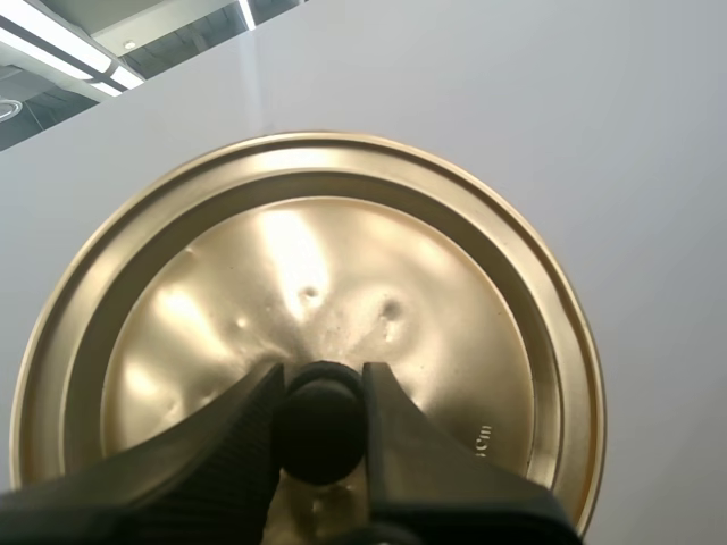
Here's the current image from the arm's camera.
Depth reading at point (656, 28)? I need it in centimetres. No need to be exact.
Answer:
About 42 centimeters
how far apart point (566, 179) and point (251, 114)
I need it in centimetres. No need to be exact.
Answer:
About 29 centimeters
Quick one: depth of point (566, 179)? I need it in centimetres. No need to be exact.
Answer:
About 40 centimeters
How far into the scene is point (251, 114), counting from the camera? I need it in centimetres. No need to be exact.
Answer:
About 40 centimeters
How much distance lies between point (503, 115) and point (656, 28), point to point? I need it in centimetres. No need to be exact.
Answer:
About 18 centimeters
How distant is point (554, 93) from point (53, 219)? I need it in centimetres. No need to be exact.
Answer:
About 47 centimeters
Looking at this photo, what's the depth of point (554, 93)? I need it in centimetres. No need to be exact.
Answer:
About 41 centimeters
